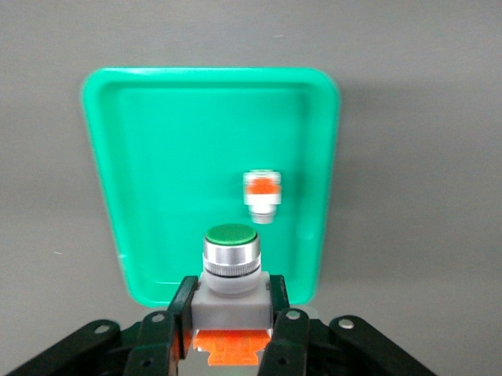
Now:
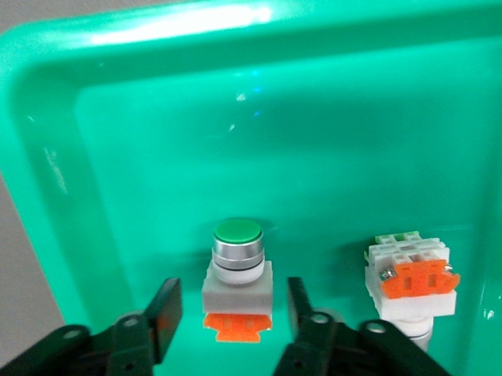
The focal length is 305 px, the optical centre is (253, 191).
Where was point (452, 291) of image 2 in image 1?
[276, 192]
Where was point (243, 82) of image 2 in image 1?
[193, 94]
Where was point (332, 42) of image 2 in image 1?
[228, 84]
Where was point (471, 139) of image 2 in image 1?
[289, 129]
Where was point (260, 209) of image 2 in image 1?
[199, 151]
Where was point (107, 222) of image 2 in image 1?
[126, 151]
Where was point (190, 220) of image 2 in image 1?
[166, 153]
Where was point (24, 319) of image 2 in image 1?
[77, 198]
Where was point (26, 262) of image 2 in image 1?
[82, 168]
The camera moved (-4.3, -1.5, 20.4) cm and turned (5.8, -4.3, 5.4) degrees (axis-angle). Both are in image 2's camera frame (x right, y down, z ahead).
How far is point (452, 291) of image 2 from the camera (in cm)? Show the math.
Same point in image 1: (276, 192)
Lens distortion: small
Corrected for the turn = (276, 192) rotated by (-5.8, 4.3, -5.4) degrees = (301, 220)
Parallax in x = 301 − 452 = -151 px
Pixels from centre = 301 − 253 = 48 px
Depth = (focal length × move right − pixels from centre × move ahead) ÷ parallax = (305 × (-4.3) − 48 × 20.4) ÷ (-151) = (-1311.5 − 979.2) ÷ (-151) = -2290.7 ÷ (-151) = 15.2 cm
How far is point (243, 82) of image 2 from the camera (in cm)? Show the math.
Same point in image 1: (193, 94)
Lens distortion: small
Corrected for the turn = (193, 94) rotated by (-5.8, 4.3, -5.4) degrees = (211, 133)
Parallax in y = 133 − 82 = 51 px
Pixels from centre = 133 − 191 = -58 px
Depth = (focal length × move down − pixels from centre × move ahead) ÷ parallax = (305 × (-1.5) − (-58) × 20.4) ÷ 51 = (-457.5 − (-1183.2)) ÷ 51 = 725.7 ÷ 51 = 14.2 cm
